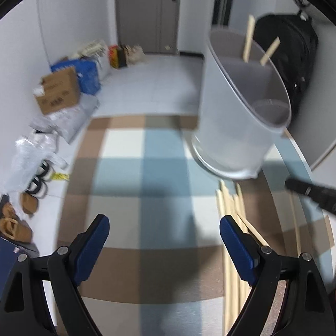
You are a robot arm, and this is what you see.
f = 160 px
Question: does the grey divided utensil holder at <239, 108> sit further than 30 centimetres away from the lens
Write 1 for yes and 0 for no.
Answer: 0

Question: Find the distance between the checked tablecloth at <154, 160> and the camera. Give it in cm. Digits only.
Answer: 22.4

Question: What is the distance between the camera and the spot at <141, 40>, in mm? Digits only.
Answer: 1725

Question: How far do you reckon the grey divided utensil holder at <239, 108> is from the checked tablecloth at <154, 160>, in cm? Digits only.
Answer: 13.6

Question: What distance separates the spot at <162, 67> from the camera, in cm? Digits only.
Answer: 151.2

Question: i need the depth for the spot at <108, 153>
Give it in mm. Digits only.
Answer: 225

